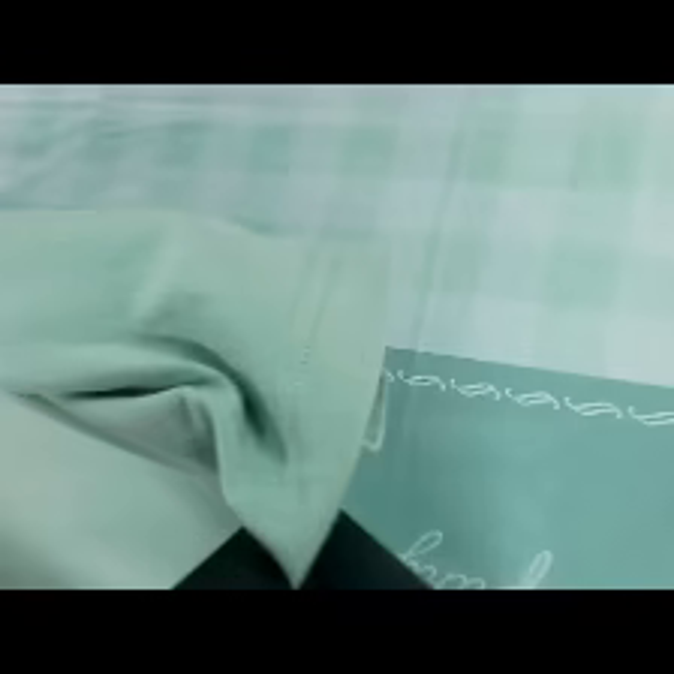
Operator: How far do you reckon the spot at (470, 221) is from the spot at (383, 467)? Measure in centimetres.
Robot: 17.6 cm.
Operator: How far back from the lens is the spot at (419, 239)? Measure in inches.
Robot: 18.7 in.
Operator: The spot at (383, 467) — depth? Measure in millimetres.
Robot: 460 mm.
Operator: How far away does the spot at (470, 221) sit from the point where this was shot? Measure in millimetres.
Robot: 465 mm.
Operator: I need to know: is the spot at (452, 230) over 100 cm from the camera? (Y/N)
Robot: N.
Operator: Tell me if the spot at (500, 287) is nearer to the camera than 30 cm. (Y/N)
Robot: N.
